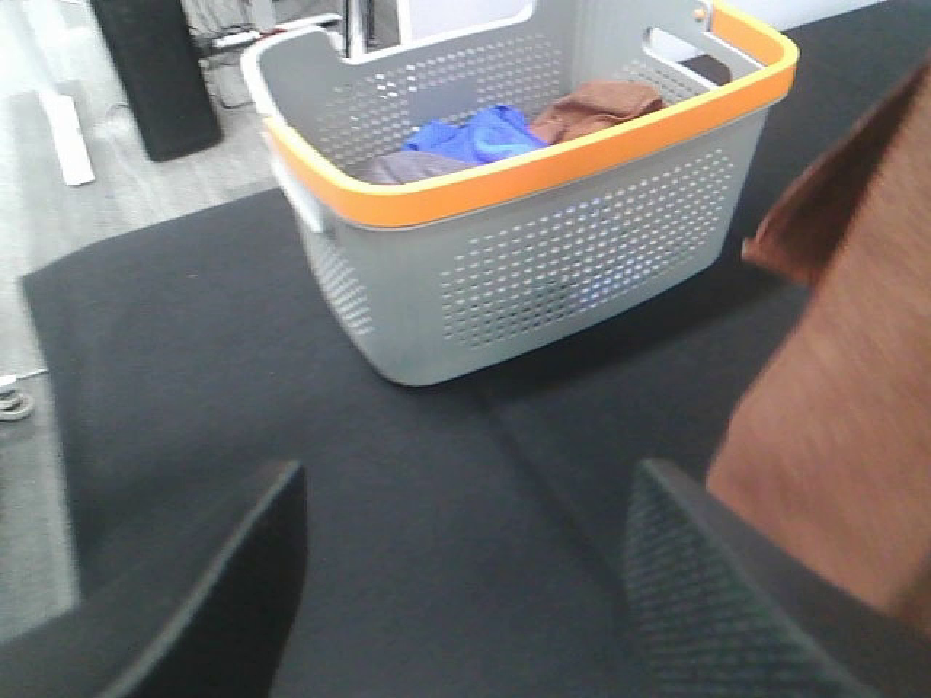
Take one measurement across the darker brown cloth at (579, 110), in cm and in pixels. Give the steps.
True size ≈ 10.4 cm
Endpoints: (530, 128), (651, 86)
Apparent size = √((651 − 530)² + (128 − 86)²) = 128 px
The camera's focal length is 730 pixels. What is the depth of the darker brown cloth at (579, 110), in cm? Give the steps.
Distance from the camera = focal length × true size ÷ apparent size = 730 × 10.4 ÷ 128 = 59.3 cm
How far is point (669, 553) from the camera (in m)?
0.108
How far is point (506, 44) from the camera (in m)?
0.628
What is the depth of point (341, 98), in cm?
58.1
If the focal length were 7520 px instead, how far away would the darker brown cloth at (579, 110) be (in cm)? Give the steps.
Distance from the camera = focal length × true size ÷ apparent size = 7520 × 10.4 ÷ 128 = 611.0 cm
